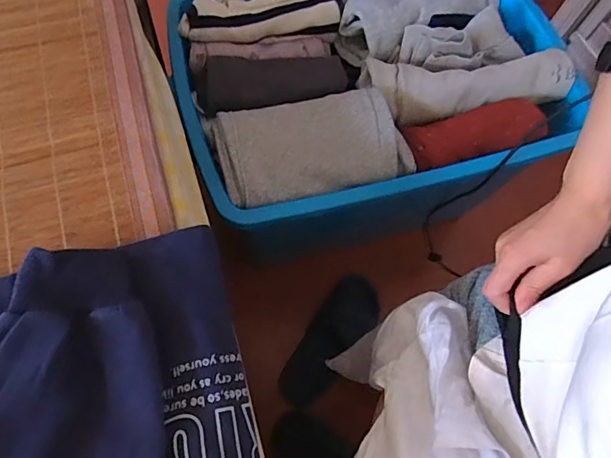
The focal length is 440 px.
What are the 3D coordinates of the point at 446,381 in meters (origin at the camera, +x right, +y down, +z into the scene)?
(0.132, 0.144, 0.432)

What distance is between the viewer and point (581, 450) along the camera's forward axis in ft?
0.949

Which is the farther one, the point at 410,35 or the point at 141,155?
the point at 410,35

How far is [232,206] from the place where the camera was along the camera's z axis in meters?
0.575

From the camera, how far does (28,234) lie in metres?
0.398

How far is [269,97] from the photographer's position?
649 millimetres

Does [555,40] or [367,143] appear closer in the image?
[367,143]

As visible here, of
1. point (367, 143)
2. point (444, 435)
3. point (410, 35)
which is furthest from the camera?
point (410, 35)

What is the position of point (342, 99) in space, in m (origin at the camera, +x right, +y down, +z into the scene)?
(0.051, -0.182, 0.634)

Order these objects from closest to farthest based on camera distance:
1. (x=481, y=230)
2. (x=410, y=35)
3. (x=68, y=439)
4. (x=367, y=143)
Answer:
(x=68, y=439) → (x=367, y=143) → (x=410, y=35) → (x=481, y=230)

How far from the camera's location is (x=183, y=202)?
1.455ft

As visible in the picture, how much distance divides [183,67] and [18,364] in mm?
501

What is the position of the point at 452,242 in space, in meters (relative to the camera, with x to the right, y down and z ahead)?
(0.300, 0.027, 0.944)

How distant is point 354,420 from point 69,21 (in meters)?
0.762

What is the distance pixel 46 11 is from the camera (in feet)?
1.597

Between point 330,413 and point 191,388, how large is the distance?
53.4 centimetres

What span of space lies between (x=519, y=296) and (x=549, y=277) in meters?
0.029

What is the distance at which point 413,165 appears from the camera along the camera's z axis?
2.090 ft

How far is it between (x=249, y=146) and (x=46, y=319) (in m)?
0.334

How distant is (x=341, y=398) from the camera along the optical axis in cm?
83.3

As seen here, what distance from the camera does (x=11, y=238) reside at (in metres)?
0.395

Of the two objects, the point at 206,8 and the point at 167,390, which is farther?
the point at 206,8

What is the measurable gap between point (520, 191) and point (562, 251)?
0.543 m
